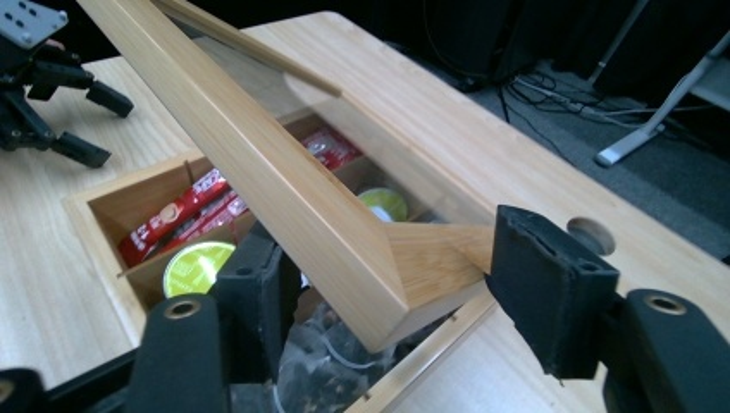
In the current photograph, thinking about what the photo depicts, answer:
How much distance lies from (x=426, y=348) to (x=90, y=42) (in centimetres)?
147.2

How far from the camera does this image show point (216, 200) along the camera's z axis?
287 millimetres

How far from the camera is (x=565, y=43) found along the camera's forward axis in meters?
1.907

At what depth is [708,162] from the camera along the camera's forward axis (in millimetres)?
1604

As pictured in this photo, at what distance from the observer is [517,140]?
473 millimetres

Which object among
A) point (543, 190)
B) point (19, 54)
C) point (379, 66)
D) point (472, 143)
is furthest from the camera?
point (379, 66)

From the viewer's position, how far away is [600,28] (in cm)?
178.1

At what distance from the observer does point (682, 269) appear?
367mm

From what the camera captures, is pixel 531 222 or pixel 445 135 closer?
pixel 531 222

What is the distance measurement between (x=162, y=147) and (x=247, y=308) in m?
0.382

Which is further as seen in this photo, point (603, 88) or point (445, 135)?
point (603, 88)

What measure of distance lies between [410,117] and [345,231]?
424 mm

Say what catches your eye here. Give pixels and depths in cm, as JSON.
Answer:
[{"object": "yellow-green pod", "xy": [198, 265], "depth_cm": 22.6}, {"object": "lid", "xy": [259, 155], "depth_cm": 7.9}]

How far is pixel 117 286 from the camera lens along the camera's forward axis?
0.689 feet

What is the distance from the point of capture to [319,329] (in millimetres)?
226

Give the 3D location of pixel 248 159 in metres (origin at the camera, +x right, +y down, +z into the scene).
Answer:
(-0.025, -0.010, 0.081)

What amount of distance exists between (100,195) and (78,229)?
2.8 cm

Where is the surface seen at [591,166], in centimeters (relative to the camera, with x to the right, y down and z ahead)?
(91.3, -16.2, 149.7)
